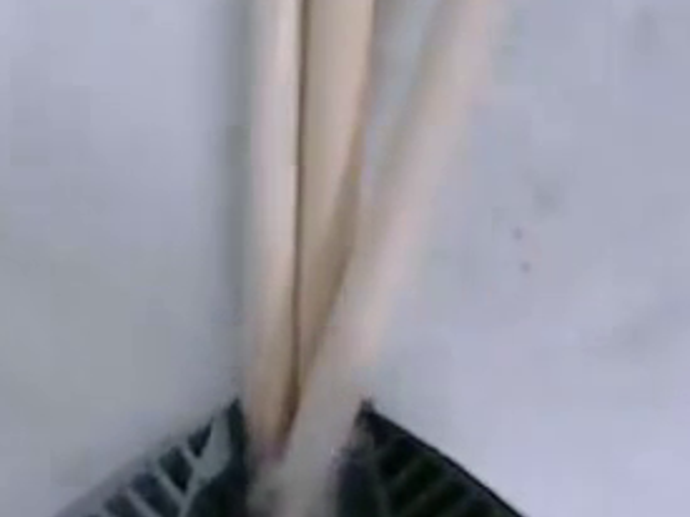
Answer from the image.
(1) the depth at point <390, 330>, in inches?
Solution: 5.2 inches
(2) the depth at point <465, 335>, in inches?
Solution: 5.2 inches
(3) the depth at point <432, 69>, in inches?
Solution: 4.6 inches
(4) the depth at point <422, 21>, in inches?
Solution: 4.6 inches
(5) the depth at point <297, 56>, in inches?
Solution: 4.6 inches
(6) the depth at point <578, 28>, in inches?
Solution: 4.7 inches
